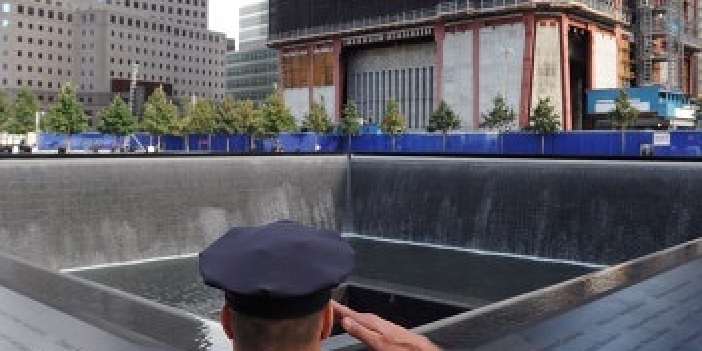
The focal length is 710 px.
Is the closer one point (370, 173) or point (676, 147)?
point (370, 173)

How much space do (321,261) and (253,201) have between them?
3094 centimetres

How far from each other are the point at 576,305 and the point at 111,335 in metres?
2.71

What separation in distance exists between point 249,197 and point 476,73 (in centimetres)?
5119

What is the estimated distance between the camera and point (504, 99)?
74.2 m

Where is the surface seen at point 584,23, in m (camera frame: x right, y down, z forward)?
(25.81, -16.87, 77.87)

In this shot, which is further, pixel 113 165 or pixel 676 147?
pixel 676 147

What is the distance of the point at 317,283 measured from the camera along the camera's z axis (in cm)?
160

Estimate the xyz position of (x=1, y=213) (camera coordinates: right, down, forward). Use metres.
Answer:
(-11.93, 1.29, 24.04)

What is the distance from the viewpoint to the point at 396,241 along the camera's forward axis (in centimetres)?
3367

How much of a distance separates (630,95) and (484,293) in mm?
61311

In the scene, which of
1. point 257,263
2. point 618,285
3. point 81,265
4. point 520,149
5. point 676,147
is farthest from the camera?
point 520,149

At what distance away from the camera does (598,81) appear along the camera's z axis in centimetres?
7952

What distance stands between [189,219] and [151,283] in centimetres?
563

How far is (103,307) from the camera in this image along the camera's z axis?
444 cm

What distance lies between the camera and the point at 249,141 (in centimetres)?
7807

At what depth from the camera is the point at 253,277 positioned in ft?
5.33

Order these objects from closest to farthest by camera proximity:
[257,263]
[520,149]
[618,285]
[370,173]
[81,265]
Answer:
[257,263] < [618,285] < [81,265] < [370,173] < [520,149]

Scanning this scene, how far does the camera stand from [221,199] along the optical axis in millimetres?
31139

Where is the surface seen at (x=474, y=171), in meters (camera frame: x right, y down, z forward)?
(5.48, -0.20, 31.74)

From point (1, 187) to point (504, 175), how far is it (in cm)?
1976

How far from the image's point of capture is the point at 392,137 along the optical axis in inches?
2585

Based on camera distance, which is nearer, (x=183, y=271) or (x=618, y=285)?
(x=618, y=285)
